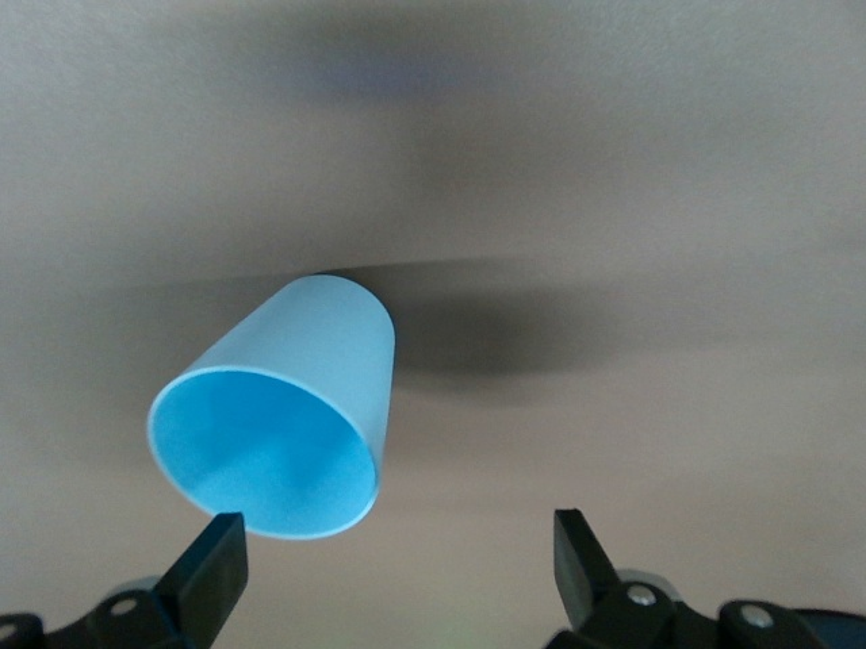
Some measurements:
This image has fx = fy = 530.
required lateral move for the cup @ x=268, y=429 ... left
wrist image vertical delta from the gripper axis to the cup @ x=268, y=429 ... up 9 millimetres
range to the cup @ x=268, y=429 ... 224 millimetres
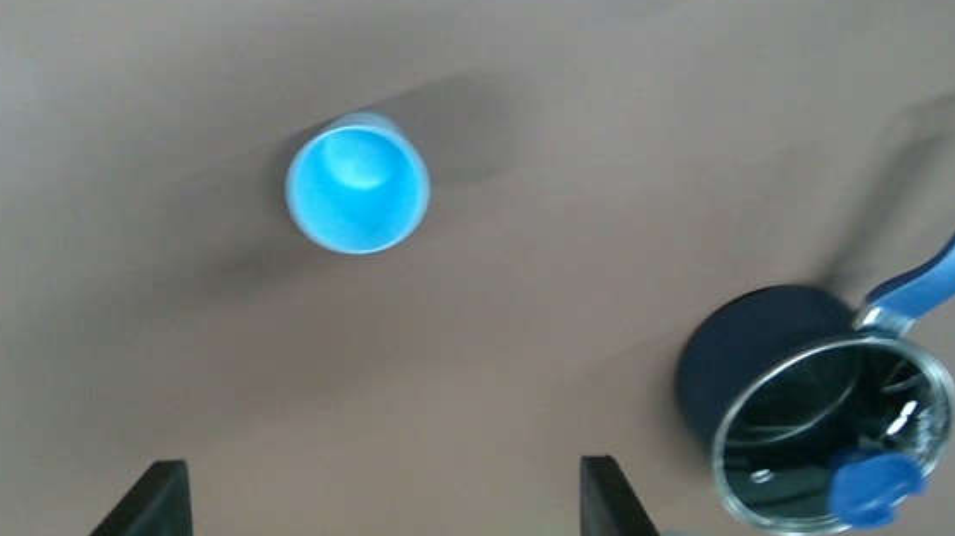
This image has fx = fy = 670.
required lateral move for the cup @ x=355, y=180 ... left
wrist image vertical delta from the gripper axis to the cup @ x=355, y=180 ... up 56 millimetres
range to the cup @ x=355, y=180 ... 455 millimetres
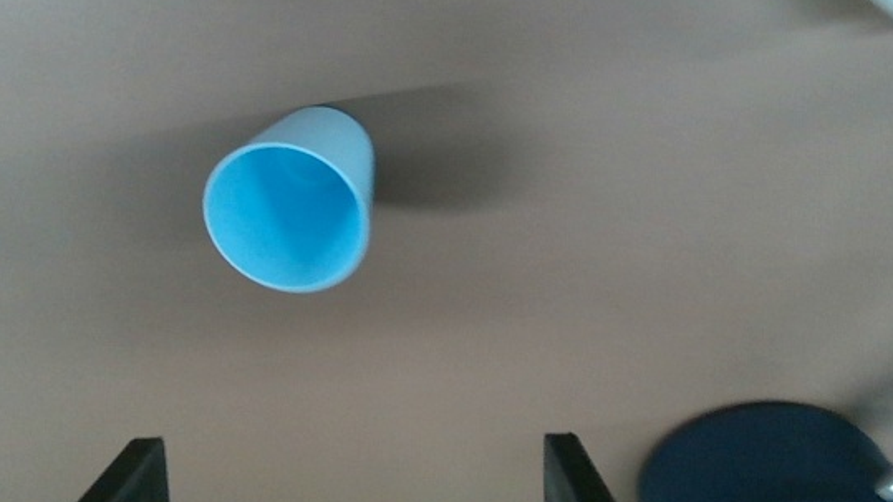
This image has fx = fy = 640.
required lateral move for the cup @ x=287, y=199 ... left
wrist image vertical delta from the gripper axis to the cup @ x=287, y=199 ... up 42 millimetres
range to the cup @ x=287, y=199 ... 365 millimetres
